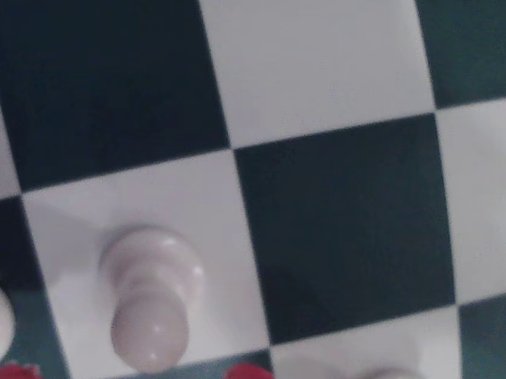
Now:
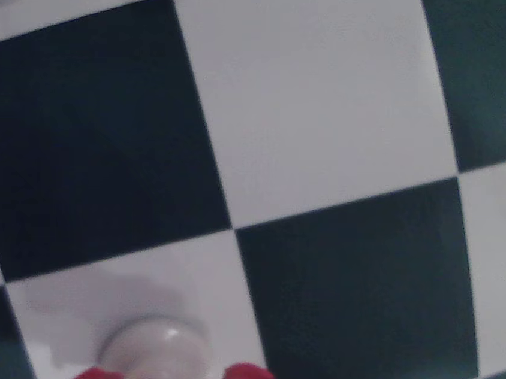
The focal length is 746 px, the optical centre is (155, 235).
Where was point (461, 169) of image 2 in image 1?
[439, 106]
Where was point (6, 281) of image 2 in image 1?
[23, 191]
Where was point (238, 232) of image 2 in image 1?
[236, 152]
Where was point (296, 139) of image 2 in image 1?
[290, 71]
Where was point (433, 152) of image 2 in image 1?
[412, 89]
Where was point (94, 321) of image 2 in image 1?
[102, 231]
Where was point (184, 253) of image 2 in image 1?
[187, 170]
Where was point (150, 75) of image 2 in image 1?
[163, 9]
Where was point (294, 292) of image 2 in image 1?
[285, 210]
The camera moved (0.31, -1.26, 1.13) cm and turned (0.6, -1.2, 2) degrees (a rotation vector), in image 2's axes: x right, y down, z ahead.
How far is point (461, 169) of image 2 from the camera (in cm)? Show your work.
Same point in image 1: (439, 106)
Lens distortion: too large to triangulate
Depth ≈ 10.6 cm
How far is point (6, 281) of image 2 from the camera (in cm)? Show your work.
Same point in image 1: (23, 191)
Lens distortion: small
Without the rotation = (23, 191) rotated by (-0.6, 1.2, -2) degrees = (38, 203)
Parallax in y = 203 − 281 = -78 px
Pixels from centre = 203 − 235 = -32 px
Depth = (focal length × move down − pixels from centre × move ahead) ÷ parallax = (746 × (-1.26) − (-32) × 1.13) ÷ (-78) = (-939.96 − (-36.16)) ÷ (-78) = -903.8 ÷ (-78) = 11.6 cm
